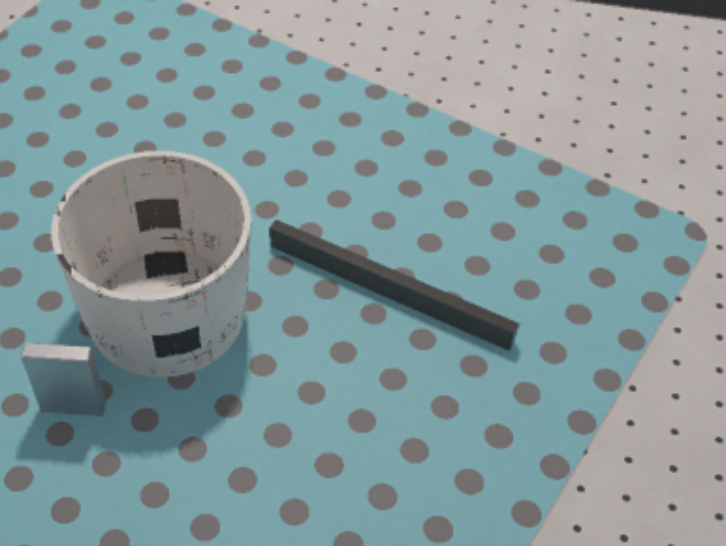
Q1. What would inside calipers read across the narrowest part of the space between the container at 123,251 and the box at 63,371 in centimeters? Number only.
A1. 1.9

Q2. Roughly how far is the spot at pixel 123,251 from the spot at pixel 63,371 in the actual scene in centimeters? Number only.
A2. 11.7

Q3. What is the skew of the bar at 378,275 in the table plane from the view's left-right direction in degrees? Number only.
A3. 28

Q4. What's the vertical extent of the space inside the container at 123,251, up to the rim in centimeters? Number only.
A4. 7.8

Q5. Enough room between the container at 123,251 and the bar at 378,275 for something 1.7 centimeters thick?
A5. Yes

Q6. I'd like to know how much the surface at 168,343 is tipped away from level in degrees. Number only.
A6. 85

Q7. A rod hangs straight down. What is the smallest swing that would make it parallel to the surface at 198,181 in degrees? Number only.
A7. 3

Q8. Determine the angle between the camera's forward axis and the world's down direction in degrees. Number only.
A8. 39

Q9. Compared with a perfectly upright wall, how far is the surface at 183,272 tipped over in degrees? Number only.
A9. 90

